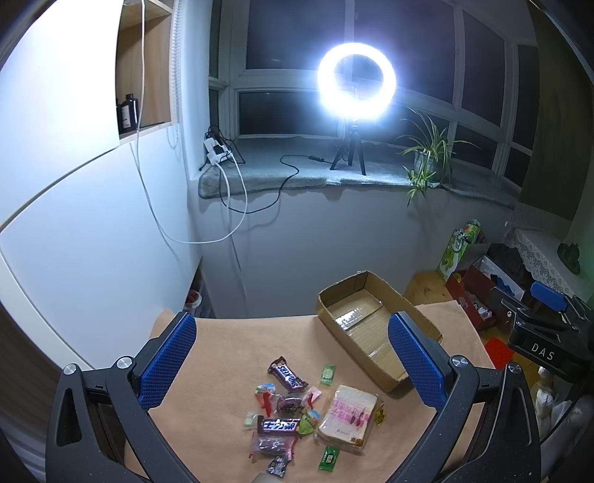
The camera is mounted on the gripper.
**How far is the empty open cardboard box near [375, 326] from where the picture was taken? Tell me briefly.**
Maybe 0.475 metres.

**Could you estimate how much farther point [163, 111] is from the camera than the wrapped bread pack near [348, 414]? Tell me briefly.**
Around 0.220 metres, I think.

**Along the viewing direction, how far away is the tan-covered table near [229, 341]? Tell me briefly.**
Maybe 0.441 metres.

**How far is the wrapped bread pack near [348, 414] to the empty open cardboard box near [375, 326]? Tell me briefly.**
About 0.227 metres apart.

